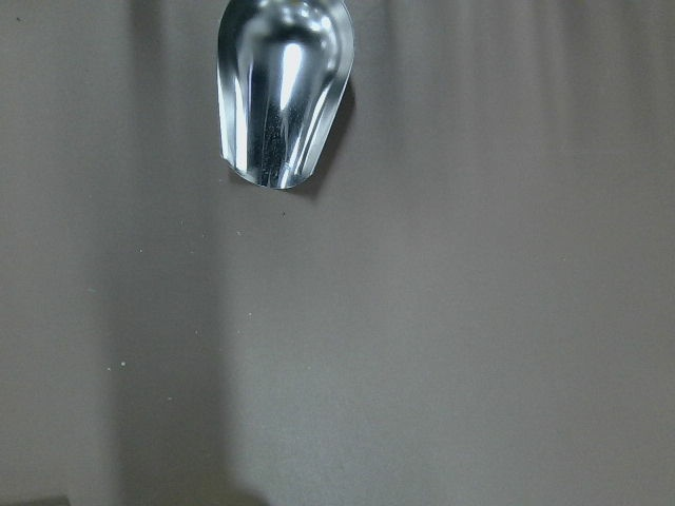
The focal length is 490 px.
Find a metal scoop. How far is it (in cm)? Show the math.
Position in the image: (285, 50)
Opposite edges: (218, 94), (342, 94)
Size in the image = 342 - 218 = 124 px
Physical size ≈ 8.9 cm
Depth = focal length × physical size / size in the image = 490 × 8.9 / 124 = 35.2 cm
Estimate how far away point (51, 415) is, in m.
0.367
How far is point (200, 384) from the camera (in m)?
0.373
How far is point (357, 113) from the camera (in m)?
0.384
